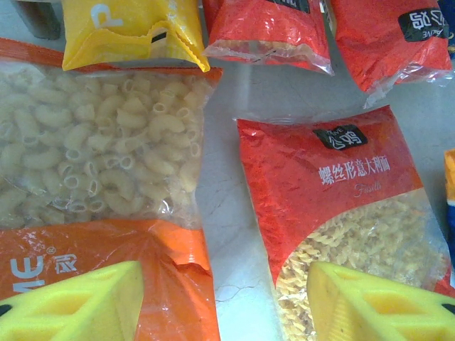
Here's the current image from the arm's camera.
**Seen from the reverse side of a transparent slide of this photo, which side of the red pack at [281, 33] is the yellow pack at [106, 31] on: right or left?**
right

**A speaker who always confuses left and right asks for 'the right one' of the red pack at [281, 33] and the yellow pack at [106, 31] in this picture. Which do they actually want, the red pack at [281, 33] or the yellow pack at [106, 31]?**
the yellow pack

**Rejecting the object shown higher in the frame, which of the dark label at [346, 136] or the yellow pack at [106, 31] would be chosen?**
the dark label

